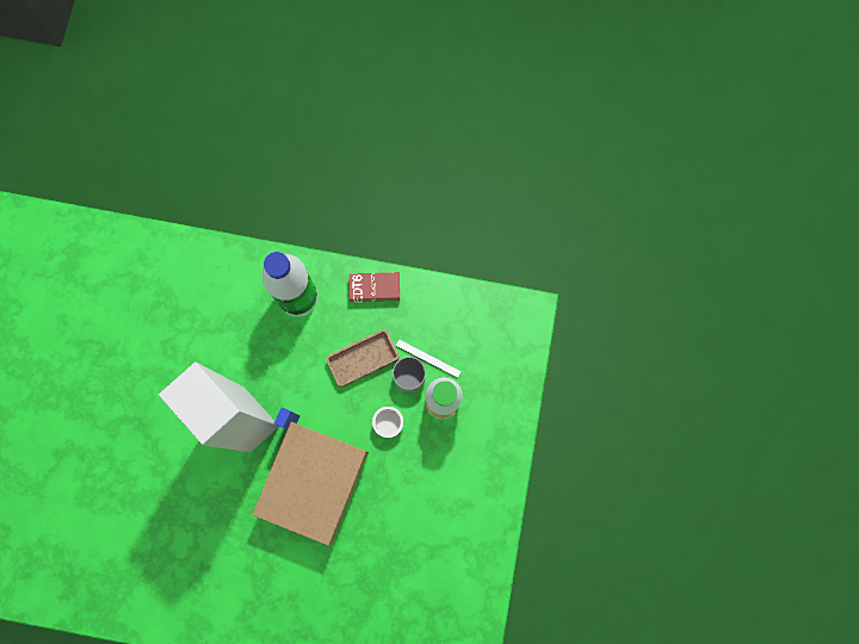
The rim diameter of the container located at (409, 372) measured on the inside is 4.1 cm.
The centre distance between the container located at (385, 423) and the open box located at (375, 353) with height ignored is 9.5 cm.
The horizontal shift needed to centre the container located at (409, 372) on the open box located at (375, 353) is 6.8 cm.
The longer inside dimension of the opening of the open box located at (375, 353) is 8.5 cm.
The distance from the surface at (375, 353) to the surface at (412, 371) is 5.7 cm.
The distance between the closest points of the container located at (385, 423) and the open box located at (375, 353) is 5.1 cm.
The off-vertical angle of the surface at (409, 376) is 90°.
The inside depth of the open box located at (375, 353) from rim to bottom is 1.3 cm.
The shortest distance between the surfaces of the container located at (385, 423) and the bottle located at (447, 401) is 3.5 cm.
